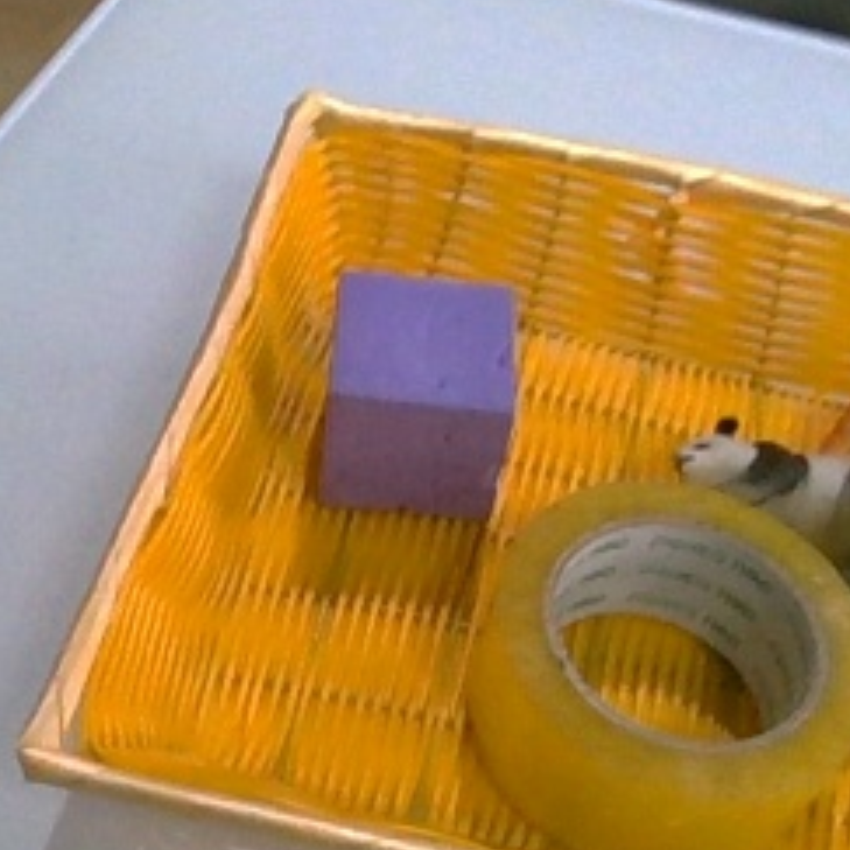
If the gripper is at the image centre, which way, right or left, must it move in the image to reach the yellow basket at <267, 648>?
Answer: Left.
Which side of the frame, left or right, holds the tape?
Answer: Right.
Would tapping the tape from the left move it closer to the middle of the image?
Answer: No.
